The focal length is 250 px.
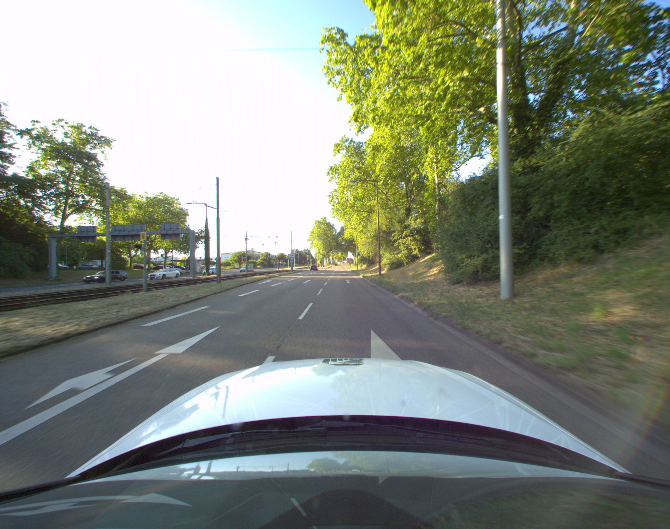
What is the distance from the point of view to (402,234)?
2823 cm

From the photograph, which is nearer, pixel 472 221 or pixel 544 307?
pixel 544 307

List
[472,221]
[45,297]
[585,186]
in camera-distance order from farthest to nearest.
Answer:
1. [45,297]
2. [472,221]
3. [585,186]

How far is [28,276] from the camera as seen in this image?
29463 mm

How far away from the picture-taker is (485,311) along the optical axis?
6.69 metres

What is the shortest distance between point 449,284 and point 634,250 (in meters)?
6.29

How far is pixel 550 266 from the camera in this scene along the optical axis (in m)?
8.44

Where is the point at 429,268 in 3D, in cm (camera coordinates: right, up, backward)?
(698, -40, -1955)

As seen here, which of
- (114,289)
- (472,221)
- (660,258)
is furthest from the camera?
(114,289)

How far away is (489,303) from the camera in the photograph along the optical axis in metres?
7.59

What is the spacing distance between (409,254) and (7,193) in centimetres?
5398

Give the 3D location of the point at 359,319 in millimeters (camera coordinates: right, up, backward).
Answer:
(556, -1579, -7068)

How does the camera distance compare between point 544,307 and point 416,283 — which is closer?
point 544,307

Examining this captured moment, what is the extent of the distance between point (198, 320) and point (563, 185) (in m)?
12.6

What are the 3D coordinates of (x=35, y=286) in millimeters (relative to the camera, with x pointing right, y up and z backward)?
(-34906, -2635, -28778)

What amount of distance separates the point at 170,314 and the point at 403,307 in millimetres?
7870

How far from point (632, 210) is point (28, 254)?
5123 cm

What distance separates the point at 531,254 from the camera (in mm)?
10028

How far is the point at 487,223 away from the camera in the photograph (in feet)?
30.4

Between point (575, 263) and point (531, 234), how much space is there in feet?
7.40

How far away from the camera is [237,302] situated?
11.0 meters

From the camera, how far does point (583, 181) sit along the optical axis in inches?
338

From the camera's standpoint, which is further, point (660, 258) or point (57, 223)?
point (57, 223)
